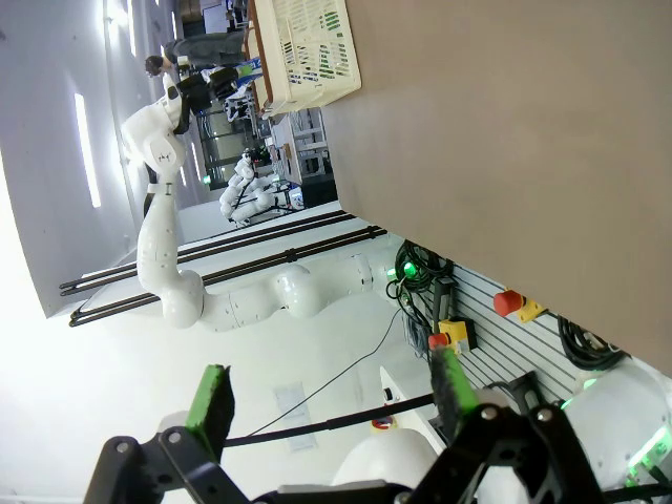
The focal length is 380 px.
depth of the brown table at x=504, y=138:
39.2 cm
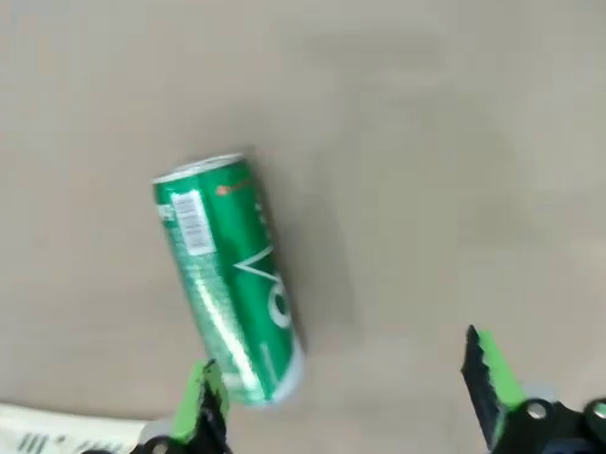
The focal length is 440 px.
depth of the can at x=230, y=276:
20.7 cm
